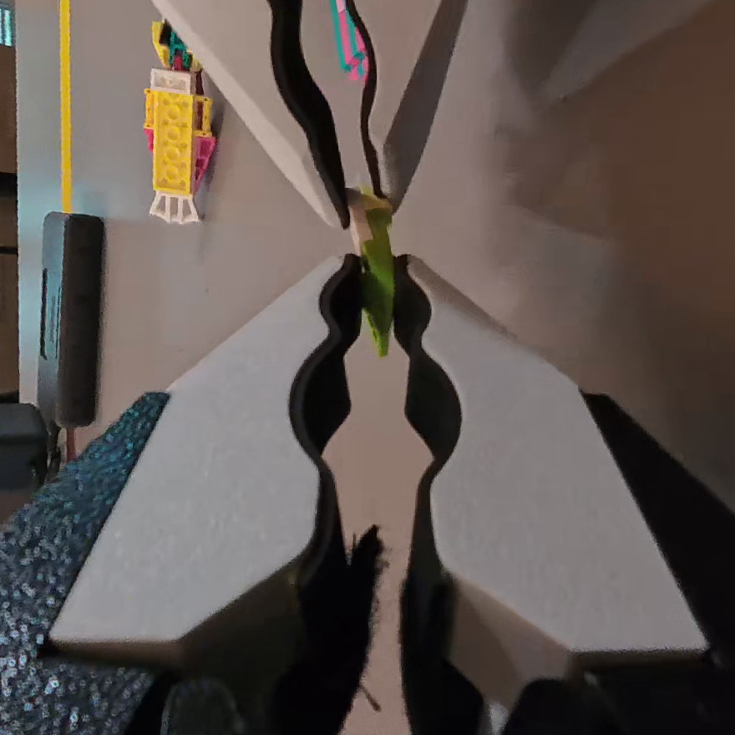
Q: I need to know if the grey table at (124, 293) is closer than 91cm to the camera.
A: yes
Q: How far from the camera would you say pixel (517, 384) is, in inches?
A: Along the camera's viewing axis, pixel (517, 384) is 3.8in out.
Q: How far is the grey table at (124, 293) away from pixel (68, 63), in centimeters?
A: The estimated distance from pixel (68, 63) to the grey table at (124, 293) is 20.2cm.
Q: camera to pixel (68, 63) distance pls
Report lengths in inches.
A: Relative to the camera, pixel (68, 63) sits at a depth of 18.0in.
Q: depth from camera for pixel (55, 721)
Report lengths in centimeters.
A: Pixel (55, 721) lies at roughly 6.0cm from the camera.
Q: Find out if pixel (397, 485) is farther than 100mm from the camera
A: yes
